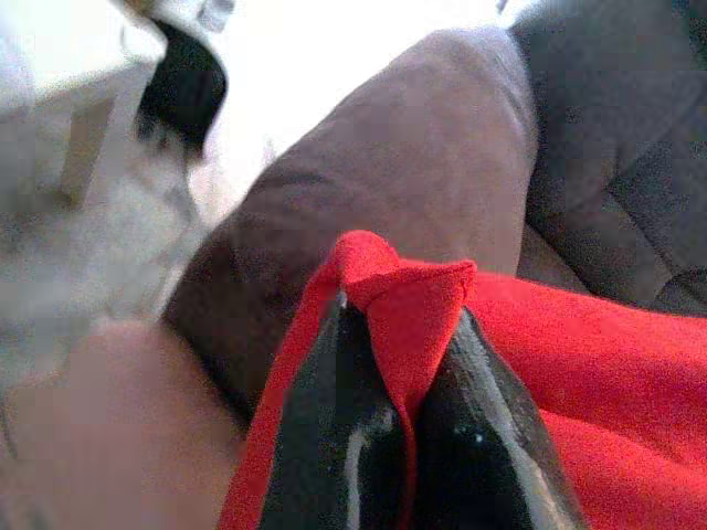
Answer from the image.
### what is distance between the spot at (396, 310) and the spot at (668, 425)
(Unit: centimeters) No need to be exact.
about 7 cm

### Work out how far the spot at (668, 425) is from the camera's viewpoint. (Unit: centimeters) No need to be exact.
about 9 cm

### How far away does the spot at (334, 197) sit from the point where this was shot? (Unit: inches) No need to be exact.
about 11 in

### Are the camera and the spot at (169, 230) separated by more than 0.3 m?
yes

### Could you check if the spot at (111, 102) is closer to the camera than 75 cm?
yes

